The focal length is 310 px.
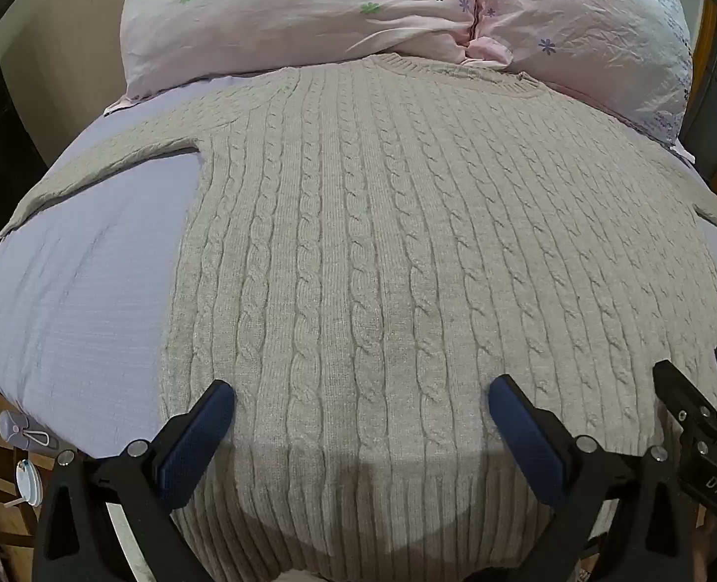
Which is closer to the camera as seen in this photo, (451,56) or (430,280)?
(430,280)

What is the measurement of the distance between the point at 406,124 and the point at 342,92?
0.287 ft

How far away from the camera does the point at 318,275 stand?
13.1 centimetres

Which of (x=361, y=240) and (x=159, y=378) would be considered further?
(x=361, y=240)

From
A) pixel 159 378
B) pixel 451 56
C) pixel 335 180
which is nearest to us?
pixel 159 378

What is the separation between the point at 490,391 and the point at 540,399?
0.98 inches

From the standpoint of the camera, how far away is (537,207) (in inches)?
6.07

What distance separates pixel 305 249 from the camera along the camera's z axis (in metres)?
0.140

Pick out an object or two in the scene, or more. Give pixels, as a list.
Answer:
- bed [81, 290]

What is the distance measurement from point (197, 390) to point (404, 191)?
0.140 metres

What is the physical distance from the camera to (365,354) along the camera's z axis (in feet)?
0.369

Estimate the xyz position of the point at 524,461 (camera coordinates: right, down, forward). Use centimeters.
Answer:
(5.0, 5.0, 7.0)

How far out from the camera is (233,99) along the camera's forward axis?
0.802 feet

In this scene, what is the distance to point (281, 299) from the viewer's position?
0.125m

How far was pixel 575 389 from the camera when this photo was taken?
0.100m

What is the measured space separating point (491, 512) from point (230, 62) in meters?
0.472

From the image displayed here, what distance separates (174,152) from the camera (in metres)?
0.206

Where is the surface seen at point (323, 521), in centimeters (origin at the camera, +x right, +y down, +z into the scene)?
(-1.2, 7.9, 8.2)
